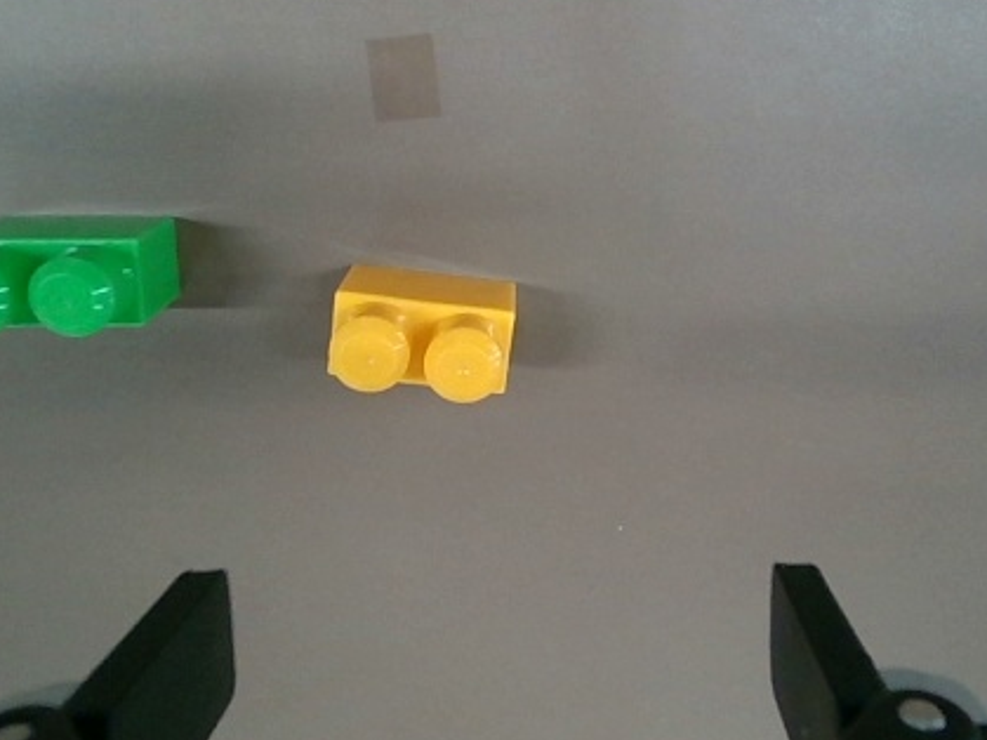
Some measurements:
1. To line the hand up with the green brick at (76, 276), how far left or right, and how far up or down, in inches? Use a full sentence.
Lining the jaws up with the green brick at (76, 276) requires a translation of 5.6 in to the left and 1.6 in up.
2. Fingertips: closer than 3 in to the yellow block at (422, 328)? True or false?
False.
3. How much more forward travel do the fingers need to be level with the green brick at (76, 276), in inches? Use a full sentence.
Depth-wise, along the approach, the green brick at (76, 276) lies in front of the fingers by 4.8 in.
